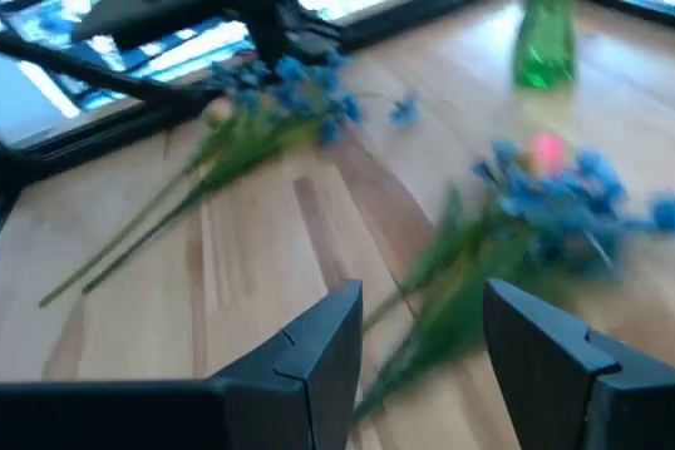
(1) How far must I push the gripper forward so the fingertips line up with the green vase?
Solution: Approx. 321 mm.
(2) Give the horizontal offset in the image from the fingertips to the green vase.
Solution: My estimate is 134 mm to the right.
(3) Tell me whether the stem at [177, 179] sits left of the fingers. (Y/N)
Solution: Y
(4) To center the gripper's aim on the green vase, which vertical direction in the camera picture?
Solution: Up, in the image.
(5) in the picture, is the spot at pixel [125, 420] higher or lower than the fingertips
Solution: The spot at pixel [125, 420] is lower in the picture.
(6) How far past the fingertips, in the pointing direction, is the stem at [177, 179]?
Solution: 321 mm ahead.
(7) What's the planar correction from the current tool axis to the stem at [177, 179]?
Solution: Move the gripper 236 mm to the left and 49 mm down.
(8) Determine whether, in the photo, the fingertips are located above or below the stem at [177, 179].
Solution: In the photo, the fingertips are below the stem at [177, 179].
